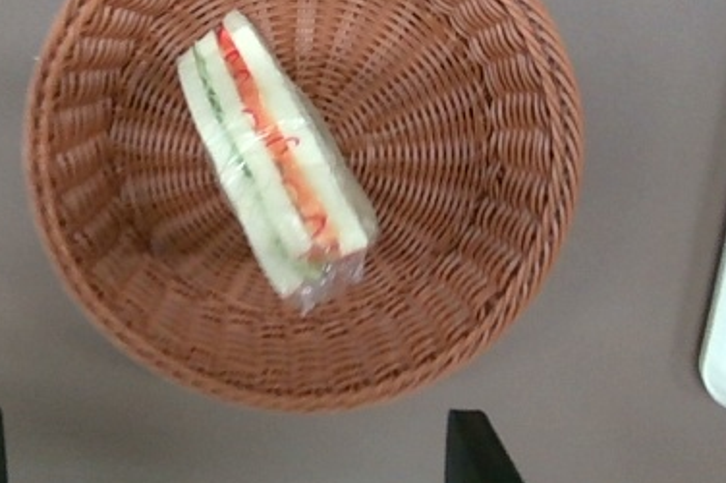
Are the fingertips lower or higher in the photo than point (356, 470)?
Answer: The fingertips are higher in the photo.
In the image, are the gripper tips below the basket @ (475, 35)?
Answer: Yes.
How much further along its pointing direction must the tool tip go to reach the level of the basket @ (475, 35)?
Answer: Looks like 25.7 cm.
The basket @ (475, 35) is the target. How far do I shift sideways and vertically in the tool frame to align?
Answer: Go 11.5 cm to the right and 8.9 cm up.
